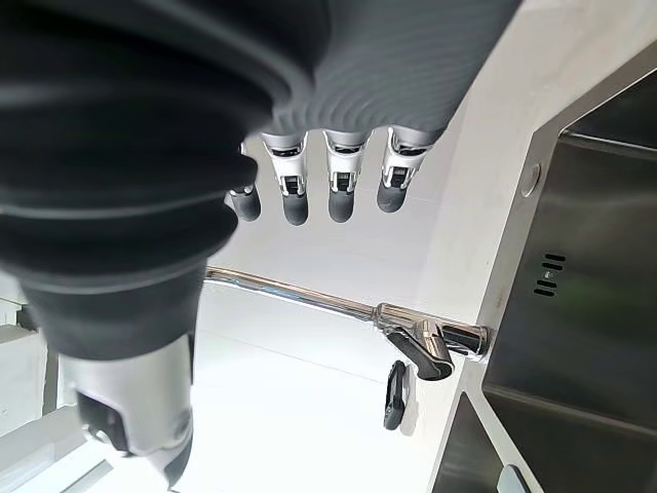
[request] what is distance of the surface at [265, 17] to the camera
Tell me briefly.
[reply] About 5.2 cm from the camera.
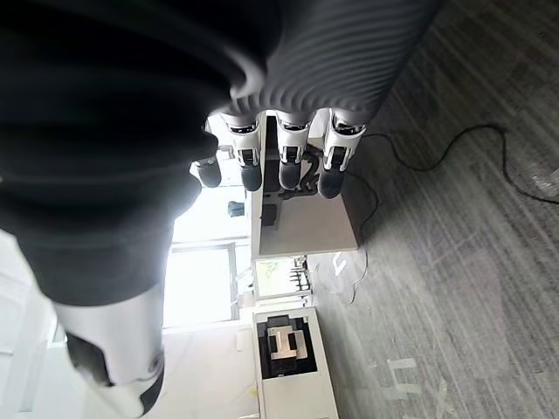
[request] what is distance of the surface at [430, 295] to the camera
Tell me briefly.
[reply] About 103.9 cm from the camera.
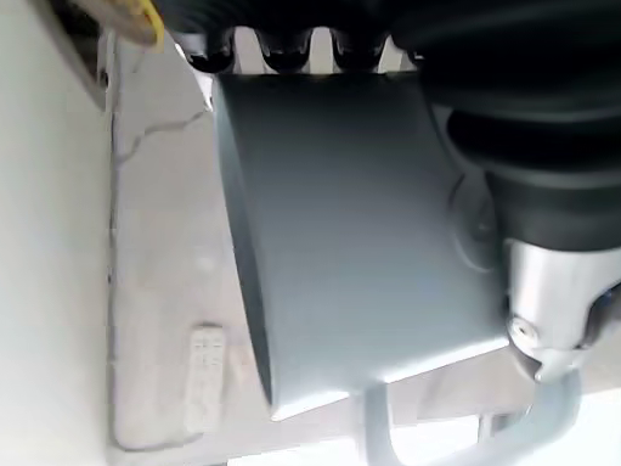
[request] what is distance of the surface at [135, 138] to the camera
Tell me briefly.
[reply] About 70.8 cm from the camera.
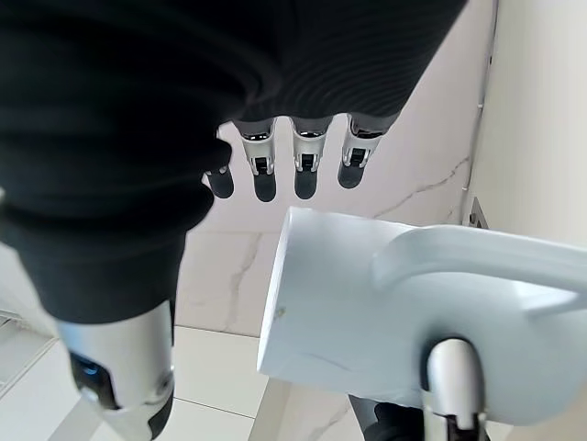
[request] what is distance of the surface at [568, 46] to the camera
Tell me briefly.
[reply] About 33.1 cm from the camera.
